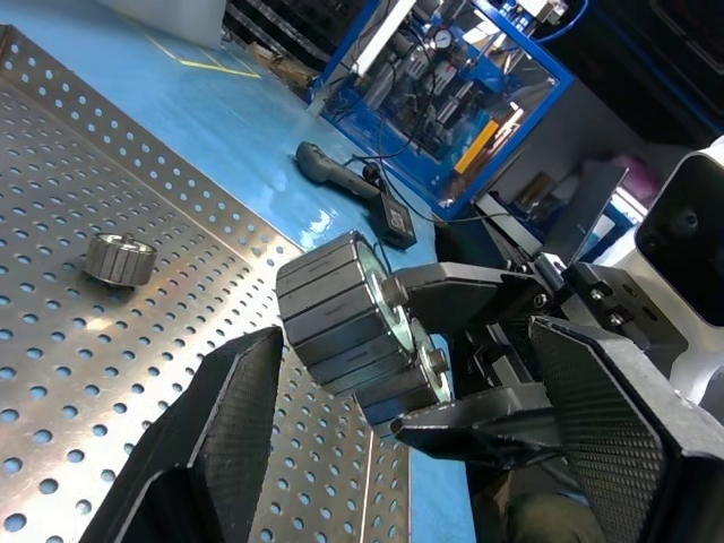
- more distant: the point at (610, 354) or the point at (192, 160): the point at (192, 160)
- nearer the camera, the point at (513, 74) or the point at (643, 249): the point at (643, 249)
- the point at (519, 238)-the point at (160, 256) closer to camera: the point at (160, 256)
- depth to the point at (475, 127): 1.23 m
